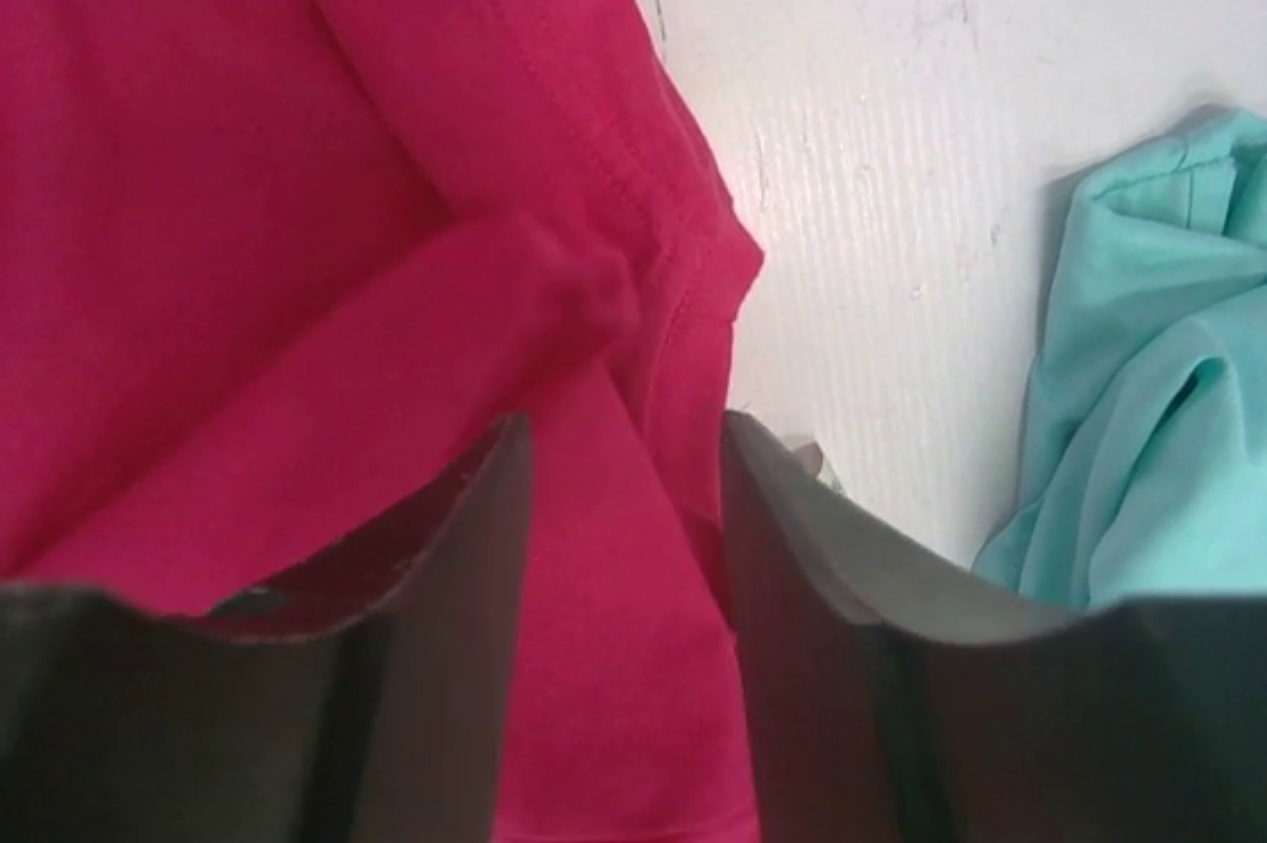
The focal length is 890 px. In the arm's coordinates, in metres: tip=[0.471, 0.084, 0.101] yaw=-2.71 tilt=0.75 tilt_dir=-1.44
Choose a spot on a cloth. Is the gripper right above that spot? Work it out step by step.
Cloth: at (307, 168)
Where the gripper would land: (559, 350)
Error right in the picture ~ -0.053 m
Error up in the picture ~ 0.040 m
Picture right, in the arm's axes = (cos(yaw), sin(yaw)) = (cos(-2.71), sin(-2.71)) = (-0.908, -0.418)
Picture up, in the arm's axes = (-sin(yaw), cos(yaw)) = (0.418, -0.908)
Move = error right * picture right + error up * picture up = -0.053 * (-0.908, -0.418) + 0.040 * (0.418, -0.908) = (0.065, -0.014) m
Target = tip + move = (0.471, 0.084) + (0.065, -0.014) = (0.536, 0.070) m
Distance to move = sqrt(0.065**2 + (-0.014)**2) = 0.066 m
Lined up (within 0.02 m)? 0.066 >= 0.02, so no
